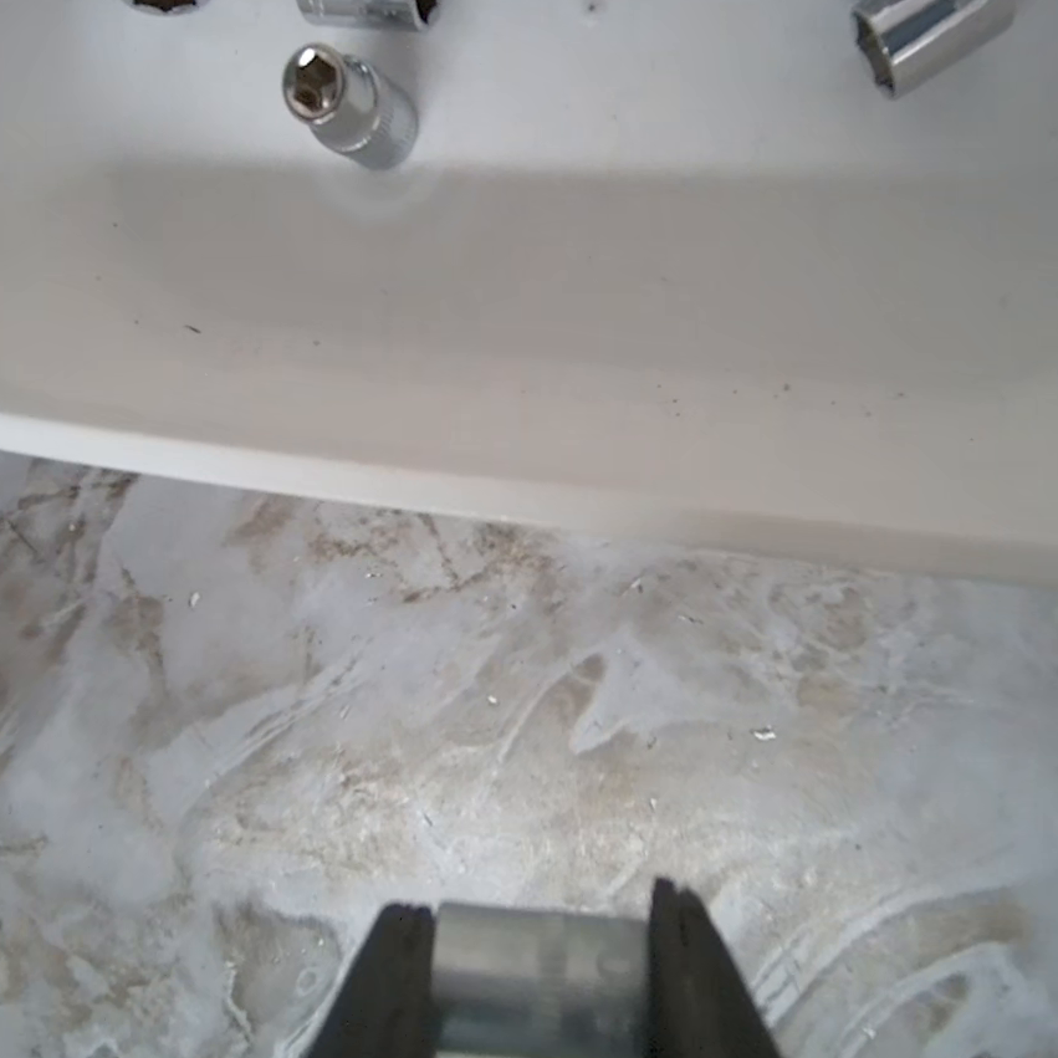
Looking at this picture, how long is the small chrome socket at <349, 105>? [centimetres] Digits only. 2.8
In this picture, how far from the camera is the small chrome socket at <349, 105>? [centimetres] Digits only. 15.0
